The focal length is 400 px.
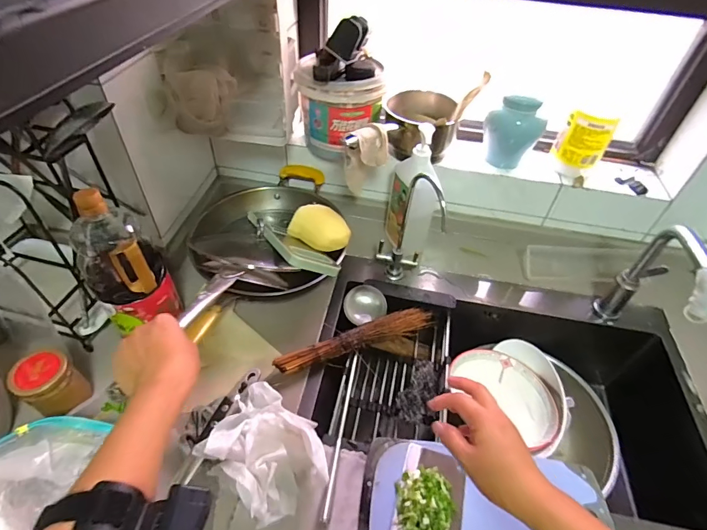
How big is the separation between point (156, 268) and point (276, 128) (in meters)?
0.359

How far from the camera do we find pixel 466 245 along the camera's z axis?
3.126ft

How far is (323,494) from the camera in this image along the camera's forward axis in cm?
55.6

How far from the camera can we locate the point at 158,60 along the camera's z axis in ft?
2.252

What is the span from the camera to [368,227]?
953 millimetres

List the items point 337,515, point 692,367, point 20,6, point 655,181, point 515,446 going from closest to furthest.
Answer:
point 20,6, point 515,446, point 337,515, point 692,367, point 655,181

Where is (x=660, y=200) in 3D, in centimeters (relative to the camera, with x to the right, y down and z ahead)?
(62.6, -13.2, 82.4)

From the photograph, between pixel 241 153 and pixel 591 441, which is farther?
pixel 241 153

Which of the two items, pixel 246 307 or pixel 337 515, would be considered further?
pixel 246 307

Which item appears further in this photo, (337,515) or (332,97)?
(332,97)

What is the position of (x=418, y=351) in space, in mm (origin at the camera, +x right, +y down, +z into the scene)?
(135, 179, 838)

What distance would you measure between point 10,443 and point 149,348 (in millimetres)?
293

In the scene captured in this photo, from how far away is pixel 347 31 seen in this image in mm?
691

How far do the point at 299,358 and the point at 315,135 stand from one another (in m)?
0.458

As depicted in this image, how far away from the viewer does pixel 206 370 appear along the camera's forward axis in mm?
688

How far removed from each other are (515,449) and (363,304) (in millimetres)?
444

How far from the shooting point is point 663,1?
2.489 feet

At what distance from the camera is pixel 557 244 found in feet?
3.029

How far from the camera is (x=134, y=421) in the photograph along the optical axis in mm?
350

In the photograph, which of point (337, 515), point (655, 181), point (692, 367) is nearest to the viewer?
point (337, 515)

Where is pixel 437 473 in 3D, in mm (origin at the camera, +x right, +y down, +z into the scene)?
(118, 294, 569)

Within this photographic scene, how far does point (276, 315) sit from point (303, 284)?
0.261 ft

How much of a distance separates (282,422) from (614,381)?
757mm
